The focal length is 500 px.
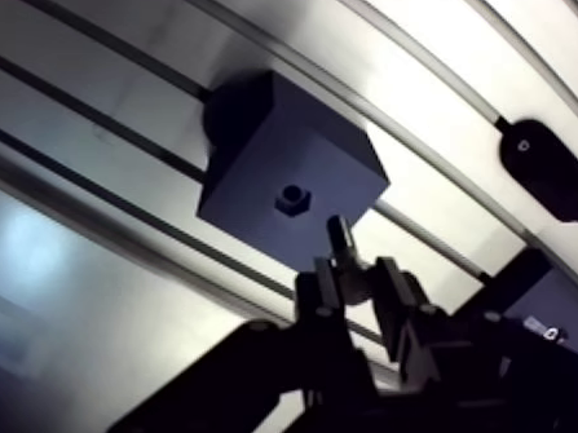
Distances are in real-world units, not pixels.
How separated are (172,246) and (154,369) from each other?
0.129 meters

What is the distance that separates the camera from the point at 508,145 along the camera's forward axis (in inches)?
12.43

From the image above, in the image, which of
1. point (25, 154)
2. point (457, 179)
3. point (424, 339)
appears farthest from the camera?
point (457, 179)

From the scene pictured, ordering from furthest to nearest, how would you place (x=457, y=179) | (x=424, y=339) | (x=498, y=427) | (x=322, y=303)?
(x=457, y=179)
(x=322, y=303)
(x=424, y=339)
(x=498, y=427)

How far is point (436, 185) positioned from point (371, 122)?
2.66 inches

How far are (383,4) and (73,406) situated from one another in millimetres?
453

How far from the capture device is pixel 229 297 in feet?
1.251

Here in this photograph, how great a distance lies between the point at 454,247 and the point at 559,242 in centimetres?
9.9

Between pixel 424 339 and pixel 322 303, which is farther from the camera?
pixel 322 303

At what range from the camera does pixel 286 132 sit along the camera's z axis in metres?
0.240

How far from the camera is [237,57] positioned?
28.8 centimetres

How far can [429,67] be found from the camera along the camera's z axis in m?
0.301

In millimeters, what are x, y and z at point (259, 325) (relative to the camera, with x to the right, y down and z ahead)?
(-8, 29, 130)

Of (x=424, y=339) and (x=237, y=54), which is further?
(x=237, y=54)

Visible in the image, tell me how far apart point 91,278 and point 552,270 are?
0.355 meters

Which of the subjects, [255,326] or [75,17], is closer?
[255,326]

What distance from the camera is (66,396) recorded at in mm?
432

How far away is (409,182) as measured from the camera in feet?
1.106

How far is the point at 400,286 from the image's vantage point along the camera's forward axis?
0.154m

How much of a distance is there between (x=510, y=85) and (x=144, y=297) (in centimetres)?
30.7

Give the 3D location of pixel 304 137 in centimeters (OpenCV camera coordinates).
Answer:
(0.8, -3.9, 24.2)

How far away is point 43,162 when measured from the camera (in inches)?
12.61

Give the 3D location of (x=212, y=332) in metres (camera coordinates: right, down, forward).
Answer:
(-0.061, 0.094, 0.391)
